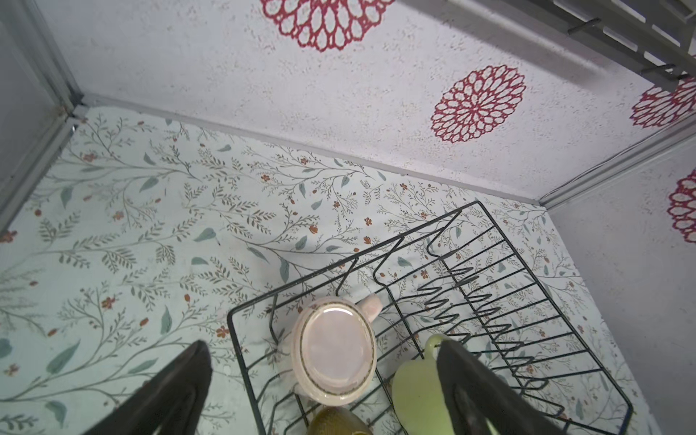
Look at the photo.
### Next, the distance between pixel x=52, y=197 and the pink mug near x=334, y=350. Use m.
0.419 metres

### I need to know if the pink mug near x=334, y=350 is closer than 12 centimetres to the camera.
No

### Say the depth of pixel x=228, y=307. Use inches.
13.3 inches

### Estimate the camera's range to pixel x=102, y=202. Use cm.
34.8 centimetres

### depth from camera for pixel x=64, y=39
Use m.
0.370 metres

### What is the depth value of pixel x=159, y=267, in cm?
33.2 centimetres

